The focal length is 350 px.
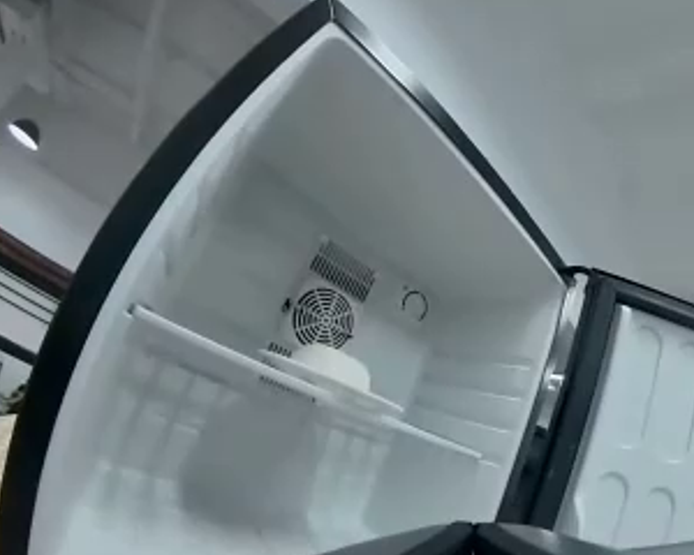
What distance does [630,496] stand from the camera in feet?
0.745

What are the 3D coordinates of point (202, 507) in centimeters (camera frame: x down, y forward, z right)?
(23.4, 33.4, -17.1)

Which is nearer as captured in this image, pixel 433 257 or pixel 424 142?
pixel 424 142

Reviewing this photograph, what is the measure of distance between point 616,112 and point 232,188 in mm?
2993

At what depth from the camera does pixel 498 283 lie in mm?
434

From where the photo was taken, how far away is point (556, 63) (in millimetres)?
2128

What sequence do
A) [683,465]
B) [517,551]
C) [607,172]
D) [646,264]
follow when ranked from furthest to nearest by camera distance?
1. [646,264]
2. [607,172]
3. [683,465]
4. [517,551]

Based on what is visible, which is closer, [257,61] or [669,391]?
[257,61]

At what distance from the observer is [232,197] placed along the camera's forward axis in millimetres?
420

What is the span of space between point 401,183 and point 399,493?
38.3cm

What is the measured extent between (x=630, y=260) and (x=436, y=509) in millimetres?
3951

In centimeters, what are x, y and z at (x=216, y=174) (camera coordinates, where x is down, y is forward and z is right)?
(-7.1, 25.3, -9.1)

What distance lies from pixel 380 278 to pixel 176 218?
32.5 centimetres

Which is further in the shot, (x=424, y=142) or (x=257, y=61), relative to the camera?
(x=424, y=142)

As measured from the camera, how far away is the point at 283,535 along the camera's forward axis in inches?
13.38

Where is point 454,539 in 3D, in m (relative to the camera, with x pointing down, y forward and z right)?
(0.073, 0.076, 0.026)

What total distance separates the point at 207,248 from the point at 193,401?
6.48 inches

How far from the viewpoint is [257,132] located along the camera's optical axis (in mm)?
311

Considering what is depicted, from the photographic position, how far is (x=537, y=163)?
6.573 feet

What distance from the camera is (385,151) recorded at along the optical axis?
33.8 centimetres

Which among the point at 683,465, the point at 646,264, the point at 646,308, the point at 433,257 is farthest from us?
the point at 646,264

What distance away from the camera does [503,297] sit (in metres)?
0.443

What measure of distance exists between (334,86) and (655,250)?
157.55 inches
